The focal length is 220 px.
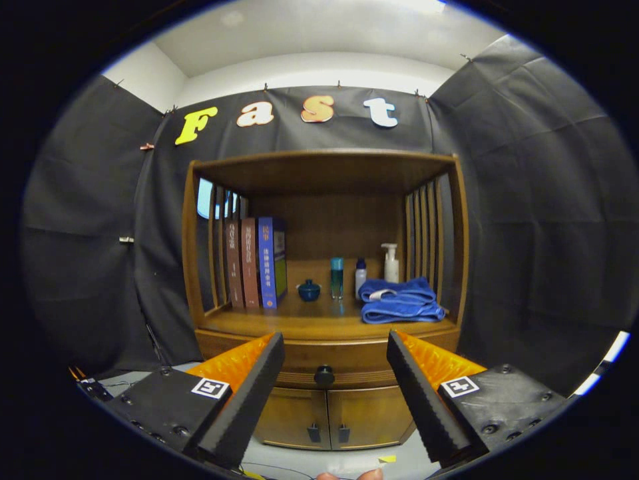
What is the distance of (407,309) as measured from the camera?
1.522ft

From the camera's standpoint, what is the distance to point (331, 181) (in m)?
0.62

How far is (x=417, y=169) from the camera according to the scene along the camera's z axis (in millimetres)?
489

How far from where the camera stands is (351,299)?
0.70m

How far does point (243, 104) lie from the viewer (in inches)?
47.87

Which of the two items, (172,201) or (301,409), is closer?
(301,409)

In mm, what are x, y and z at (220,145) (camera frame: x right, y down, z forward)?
(-660, -709, 1205)

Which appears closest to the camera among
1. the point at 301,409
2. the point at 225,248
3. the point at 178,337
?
the point at 301,409

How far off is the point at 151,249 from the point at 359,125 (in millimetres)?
1626

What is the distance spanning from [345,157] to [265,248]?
343 mm

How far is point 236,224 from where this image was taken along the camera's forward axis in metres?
0.59

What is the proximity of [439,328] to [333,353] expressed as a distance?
10.03 inches

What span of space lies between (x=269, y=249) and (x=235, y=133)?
1.12 meters

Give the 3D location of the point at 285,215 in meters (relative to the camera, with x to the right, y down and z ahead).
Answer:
(-0.123, -0.099, 0.765)

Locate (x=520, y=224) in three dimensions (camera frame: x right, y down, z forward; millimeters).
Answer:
(1002, -108, 744)

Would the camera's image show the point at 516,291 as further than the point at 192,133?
No

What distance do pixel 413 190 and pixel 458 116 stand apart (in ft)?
3.47

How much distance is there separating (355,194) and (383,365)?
0.62 m

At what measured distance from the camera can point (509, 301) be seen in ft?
2.53

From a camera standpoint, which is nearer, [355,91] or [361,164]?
[361,164]

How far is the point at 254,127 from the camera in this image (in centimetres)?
120.1

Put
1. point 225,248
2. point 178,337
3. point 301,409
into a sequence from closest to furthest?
point 301,409 → point 225,248 → point 178,337

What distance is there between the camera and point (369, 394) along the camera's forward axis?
376mm
